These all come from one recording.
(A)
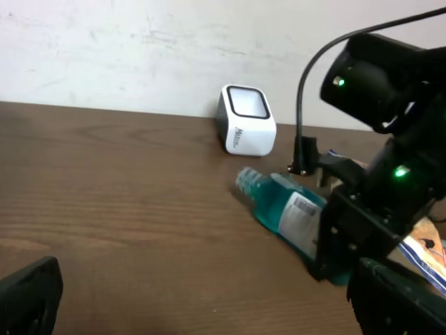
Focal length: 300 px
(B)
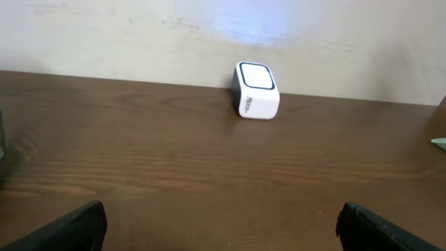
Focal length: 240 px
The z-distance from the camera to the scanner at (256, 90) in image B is 50.2 cm.
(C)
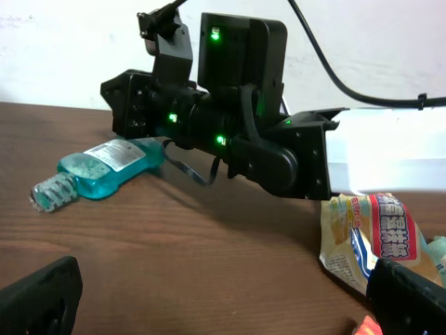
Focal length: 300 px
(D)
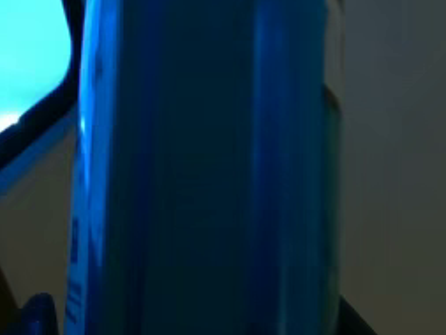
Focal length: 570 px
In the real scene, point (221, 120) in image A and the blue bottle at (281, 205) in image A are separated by 24.0 cm, point to point.
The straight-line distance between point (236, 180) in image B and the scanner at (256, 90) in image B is 21.6 cm.
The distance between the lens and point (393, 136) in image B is 60.2 cm.
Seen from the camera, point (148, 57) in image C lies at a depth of 54.6 cm.
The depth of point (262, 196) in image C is 43.3 cm.
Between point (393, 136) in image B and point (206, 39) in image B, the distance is 51.4 cm.
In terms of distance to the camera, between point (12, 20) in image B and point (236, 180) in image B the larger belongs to point (12, 20) in image B.
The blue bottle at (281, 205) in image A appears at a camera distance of 36.1 cm.
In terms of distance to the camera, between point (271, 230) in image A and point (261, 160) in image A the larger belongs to point (261, 160) in image A.
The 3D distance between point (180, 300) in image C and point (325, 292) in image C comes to 15.0 cm.
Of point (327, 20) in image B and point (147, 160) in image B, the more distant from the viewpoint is point (327, 20) in image B.
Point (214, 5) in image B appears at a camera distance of 53.1 cm.
